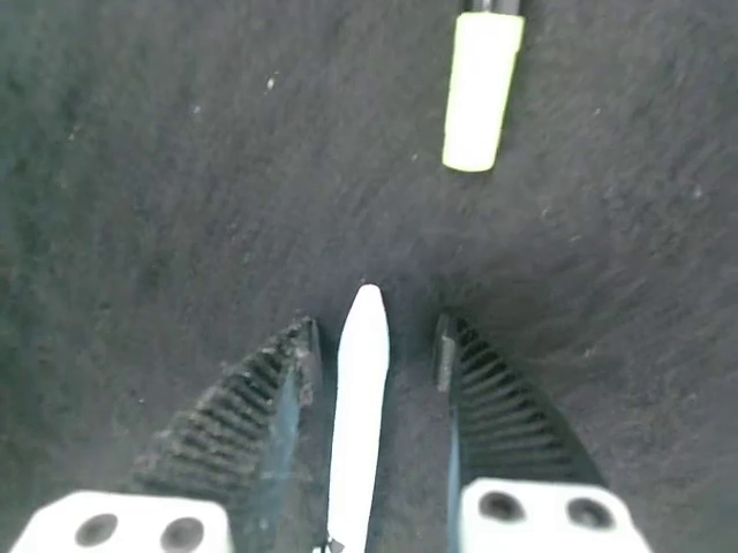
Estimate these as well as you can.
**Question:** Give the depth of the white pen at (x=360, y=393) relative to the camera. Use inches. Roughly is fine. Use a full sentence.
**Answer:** In this image, the depth of the white pen at (x=360, y=393) is roughly 5in.

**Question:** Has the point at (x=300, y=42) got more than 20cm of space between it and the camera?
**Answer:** No

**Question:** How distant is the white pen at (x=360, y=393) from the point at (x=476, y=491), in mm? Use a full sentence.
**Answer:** The direct distance between the point at (x=476, y=491) and the white pen at (x=360, y=393) works out to 46mm.

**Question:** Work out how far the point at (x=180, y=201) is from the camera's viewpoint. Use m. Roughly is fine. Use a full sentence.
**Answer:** The distance from the camera to the point at (x=180, y=201) is 0.11m.

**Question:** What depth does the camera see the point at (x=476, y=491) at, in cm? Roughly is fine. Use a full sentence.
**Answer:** The camera sees the point at (x=476, y=491) at a depth of 8cm.

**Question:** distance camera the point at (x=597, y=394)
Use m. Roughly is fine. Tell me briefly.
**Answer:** The point at (x=597, y=394) sits 0.13m from the camera.

